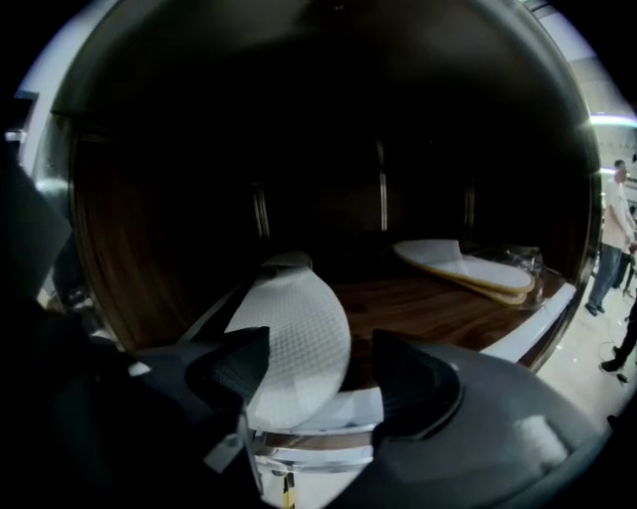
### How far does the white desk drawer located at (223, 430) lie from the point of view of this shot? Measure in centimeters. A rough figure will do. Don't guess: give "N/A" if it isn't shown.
N/A

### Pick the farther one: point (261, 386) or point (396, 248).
point (396, 248)

